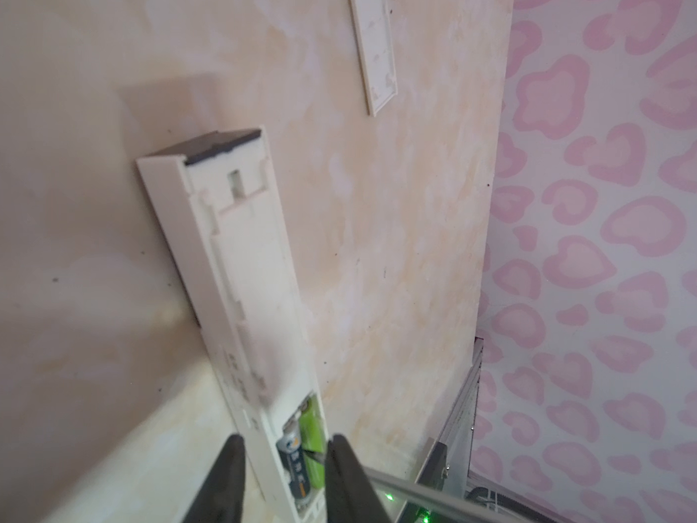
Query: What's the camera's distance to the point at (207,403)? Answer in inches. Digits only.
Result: 4.4
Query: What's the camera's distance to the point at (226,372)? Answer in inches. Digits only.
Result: 4.1
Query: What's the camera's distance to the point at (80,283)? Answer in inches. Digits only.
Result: 2.8
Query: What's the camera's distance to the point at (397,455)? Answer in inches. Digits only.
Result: 12.3
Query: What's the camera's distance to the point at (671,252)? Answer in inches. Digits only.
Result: 19.3
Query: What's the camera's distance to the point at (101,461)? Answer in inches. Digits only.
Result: 3.2
